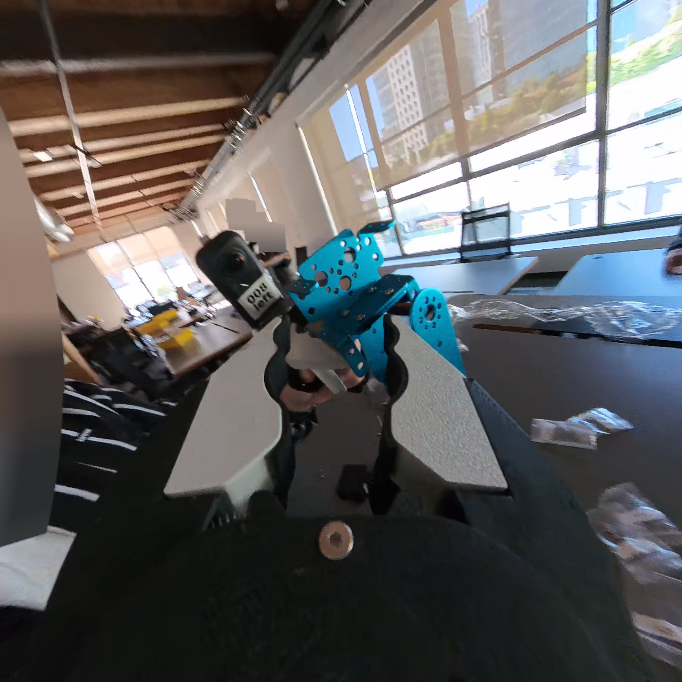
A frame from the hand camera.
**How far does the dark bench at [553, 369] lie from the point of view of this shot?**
around 0.47 m

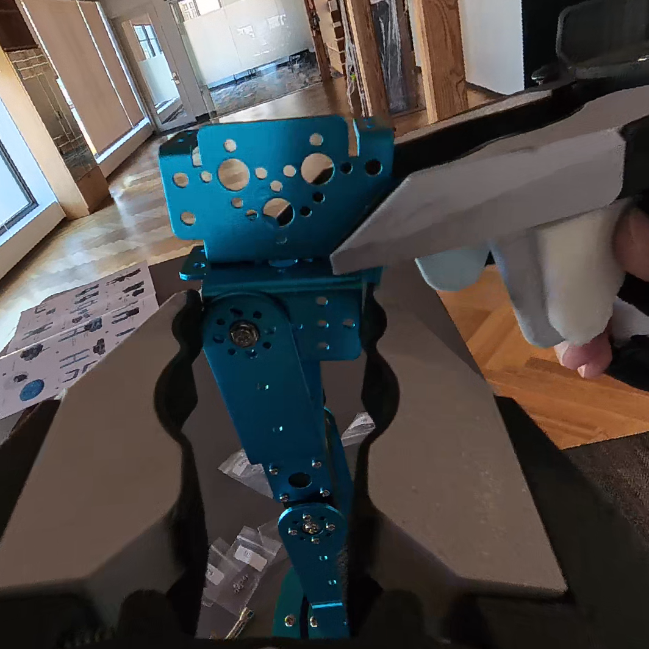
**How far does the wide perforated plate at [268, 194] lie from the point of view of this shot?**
around 0.12 m

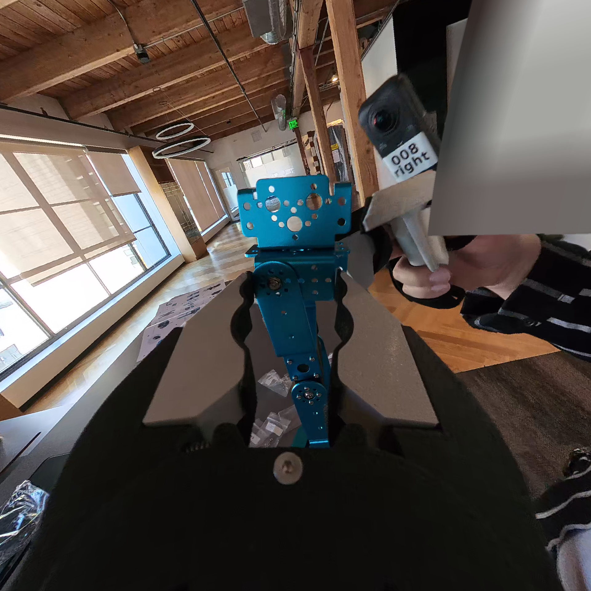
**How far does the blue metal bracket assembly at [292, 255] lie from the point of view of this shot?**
around 0.13 m

